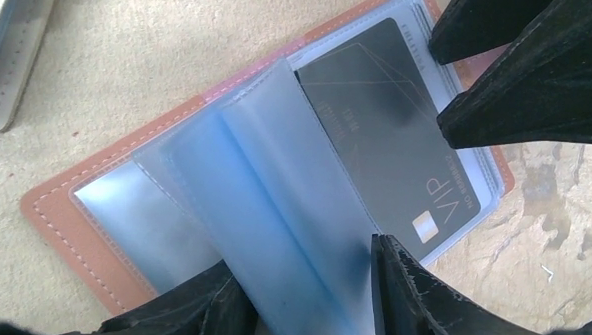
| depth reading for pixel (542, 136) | 120 mm |
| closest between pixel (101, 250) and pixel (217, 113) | Pixel (217, 113) |
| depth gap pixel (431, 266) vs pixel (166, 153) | 88 mm |
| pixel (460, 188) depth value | 167 mm |
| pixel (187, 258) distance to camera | 146 mm |
